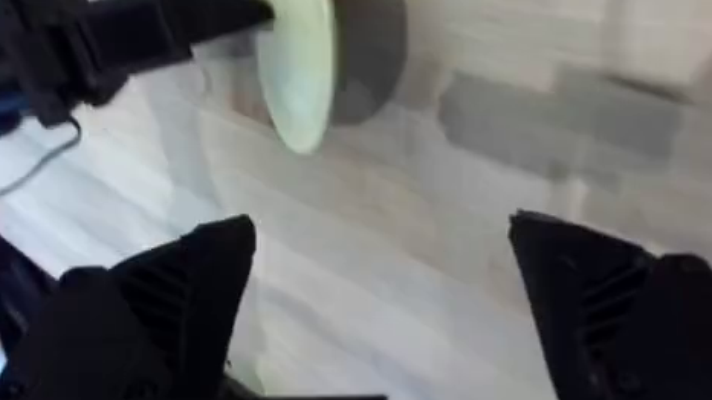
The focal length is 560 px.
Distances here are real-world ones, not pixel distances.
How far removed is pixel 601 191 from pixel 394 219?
0.12m

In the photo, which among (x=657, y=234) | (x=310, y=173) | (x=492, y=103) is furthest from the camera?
(x=310, y=173)

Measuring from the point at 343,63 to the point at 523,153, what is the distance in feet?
0.37

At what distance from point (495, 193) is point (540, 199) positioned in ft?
0.08

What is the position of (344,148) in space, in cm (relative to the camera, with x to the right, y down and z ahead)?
(-0.7, -3.1, 33.9)

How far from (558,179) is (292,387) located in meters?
0.33

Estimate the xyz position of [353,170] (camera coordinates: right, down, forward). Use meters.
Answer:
(-0.001, -0.018, 0.342)

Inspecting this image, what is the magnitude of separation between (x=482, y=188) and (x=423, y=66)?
7.0 centimetres

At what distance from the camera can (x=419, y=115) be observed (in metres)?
0.29

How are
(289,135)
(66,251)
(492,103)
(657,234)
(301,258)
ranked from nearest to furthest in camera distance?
(657,234) < (492,103) < (289,135) < (301,258) < (66,251)

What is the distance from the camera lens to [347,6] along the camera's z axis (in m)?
0.30

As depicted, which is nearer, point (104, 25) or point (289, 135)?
point (104, 25)

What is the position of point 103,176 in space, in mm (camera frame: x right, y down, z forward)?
(-247, -23, 557)

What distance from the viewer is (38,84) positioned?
26.7 cm

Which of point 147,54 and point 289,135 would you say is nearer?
point 147,54

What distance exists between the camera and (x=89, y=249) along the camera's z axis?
658mm

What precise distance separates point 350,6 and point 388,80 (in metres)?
0.04

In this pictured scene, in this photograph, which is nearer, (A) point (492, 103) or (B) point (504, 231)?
(A) point (492, 103)

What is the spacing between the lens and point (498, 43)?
9.93 inches

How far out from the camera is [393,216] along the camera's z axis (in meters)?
0.34

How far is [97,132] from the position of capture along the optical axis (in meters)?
0.53

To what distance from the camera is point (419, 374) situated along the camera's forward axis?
0.38 m

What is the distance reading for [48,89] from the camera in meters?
0.27
